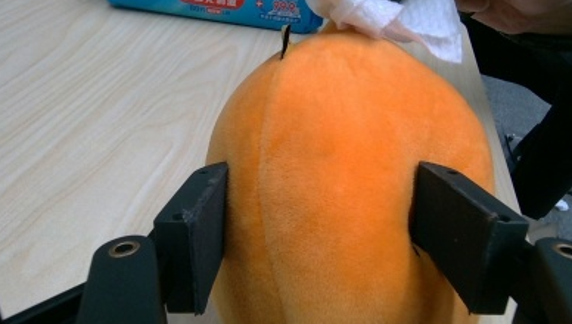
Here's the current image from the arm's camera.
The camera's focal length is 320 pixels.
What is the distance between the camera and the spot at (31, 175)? 6.9 inches
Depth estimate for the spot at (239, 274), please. 3.3 inches
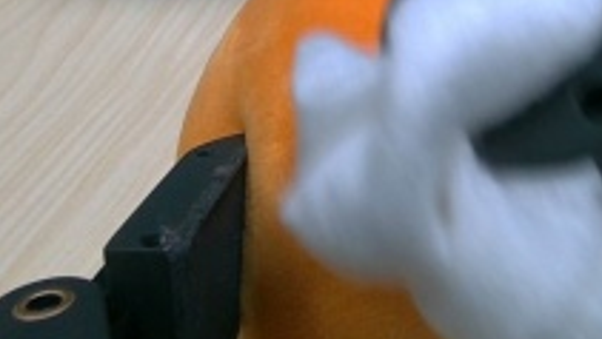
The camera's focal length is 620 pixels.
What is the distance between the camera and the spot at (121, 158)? 9.9 inches
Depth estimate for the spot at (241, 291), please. 3.8 inches
